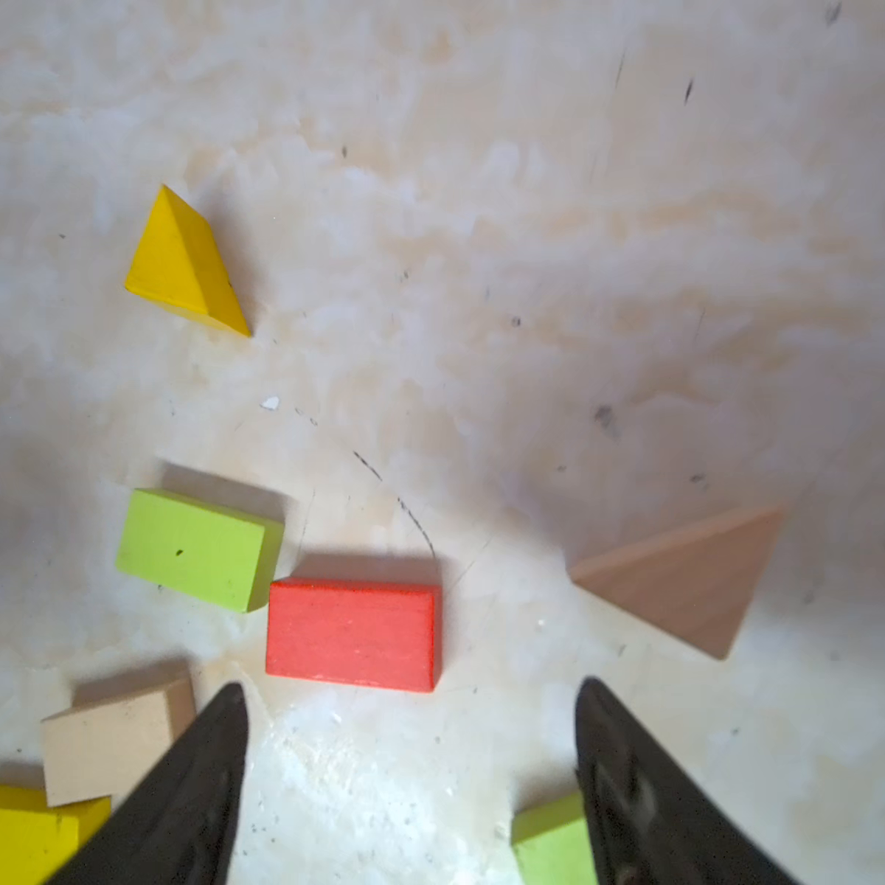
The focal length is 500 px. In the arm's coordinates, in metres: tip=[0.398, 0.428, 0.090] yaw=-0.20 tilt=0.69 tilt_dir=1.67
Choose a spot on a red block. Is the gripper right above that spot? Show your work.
Red block: at (348, 631)
Where the gripper would land: (457, 643)
Offset right in the image ≈ -0.033 m
Offset up in the image ≈ 0.005 m
Image right, in the arm's axes = (cos(yaw), sin(yaw)) = (cos(-0.20), sin(-0.20)) = (0.980, -0.199)
Image up, in the arm's axes = (-sin(yaw), cos(yaw)) = (0.199, 0.980)
Move = offset right · image right + offset up · image up = -0.033 · (0.980, -0.199) + 0.005 · (0.199, 0.980) = (-0.031, 0.011) m
Goal = tip + move = (0.398, 0.428) + (-0.031, 0.011) = (0.367, 0.439) m
Distance to move = √((-0.031)² + 0.011²) = 0.033 m
Lined up (within 0.02 m)? 0.033 ≥ 0.02, so no
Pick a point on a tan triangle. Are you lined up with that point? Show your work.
Tan triangle: at (682, 579)
Where the gripper would land: (457, 643)
Offset right in the image ≈ 0.062 m
Offset up in the image ≈ 0.024 m
Image right, in the arm's axes = (cos(yaw), sin(yaw)) = (cos(-0.20), sin(-0.20)) = (0.980, -0.199)
Image up, in the arm's axes = (-sin(yaw), cos(yaw)) = (0.199, 0.980)
Move = offset right · image right + offset up · image up = 0.062 · (0.980, -0.199) + 0.024 · (0.199, 0.980) = (0.066, 0.011) m
Goal = tip + move = (0.398, 0.428) + (0.066, 0.011) = (0.464, 0.439) m
Distance to move = √(0.066² + 0.011²) = 0.067 m
Lined up (within 0.02 m)? 0.067 ≥ 0.02, so no
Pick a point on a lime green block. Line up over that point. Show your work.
Lime green block: at (200, 548)
Where the gripper would land: (457, 643)
Offset right in the image ≈ -0.088 m
Offset up in the image ≈ 0.028 m
Image right, in the arm's axes = (cos(yaw), sin(yaw)) = (cos(-0.20), sin(-0.20)) = (0.980, -0.199)
Image up, in the arm's axes = (-sin(yaw), cos(yaw)) = (0.199, 0.980)
Move = offset right · image right + offset up · image up = -0.088 · (0.980, -0.199) + 0.028 · (0.199, 0.980) = (-0.081, 0.045) m
Goal = tip + move = (0.398, 0.428) + (-0.081, 0.045) = (0.317, 0.473) m
Distance to move = √((-0.081)² + 0.045²) = 0.093 m
Lined up before moving (within 0.02 m)? 0.093 ≥ 0.02, so no
